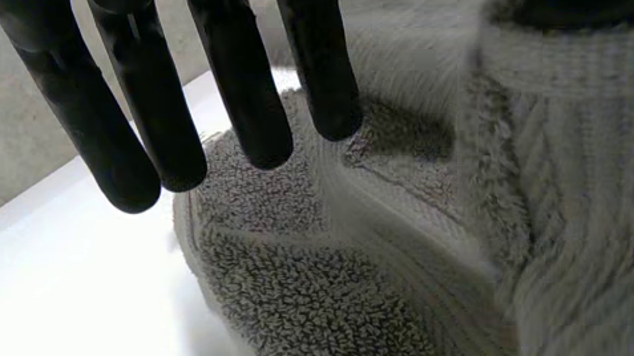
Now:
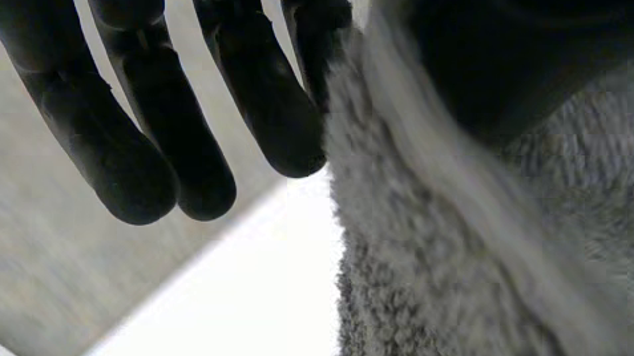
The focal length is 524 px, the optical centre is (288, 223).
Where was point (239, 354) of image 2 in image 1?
[107, 205]
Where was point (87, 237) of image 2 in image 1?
out of view
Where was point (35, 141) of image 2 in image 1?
out of view
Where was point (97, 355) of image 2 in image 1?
out of view
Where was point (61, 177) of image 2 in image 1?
out of view
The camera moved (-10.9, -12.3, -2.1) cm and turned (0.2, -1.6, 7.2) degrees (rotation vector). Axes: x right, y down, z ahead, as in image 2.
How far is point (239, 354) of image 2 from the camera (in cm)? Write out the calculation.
Same point in image 1: (107, 205)
Lens distortion: small
With the camera's turn undone = (107, 205) rotated by (-0.2, 1.6, -7.2) degrees = (122, 229)
Disparity in y = 229 - 354 = -125 px
Pixels from centre = 229 - 223 = 6 px
Depth = (focal length · move down - pixels from centre · move ahead) / disparity = (524 · (-12.3) - 6 · (-2.1)) / (-125) = (-6445.2 - (-12.6)) / (-125) = -6432.6 / (-125) = 51.5 cm
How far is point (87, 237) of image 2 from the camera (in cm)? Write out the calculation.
Same point in image 1: out of view, so can't triangulate
Estimated depth ≈ 65.1 cm
